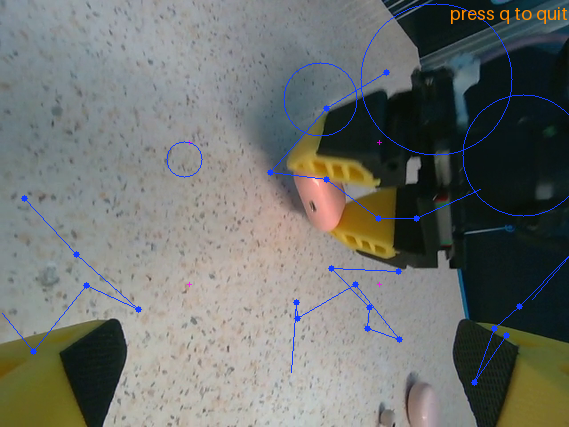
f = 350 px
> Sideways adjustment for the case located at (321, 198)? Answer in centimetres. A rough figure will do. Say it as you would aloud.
right two centimetres
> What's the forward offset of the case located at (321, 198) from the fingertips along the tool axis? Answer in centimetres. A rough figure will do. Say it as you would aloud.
fourteen centimetres
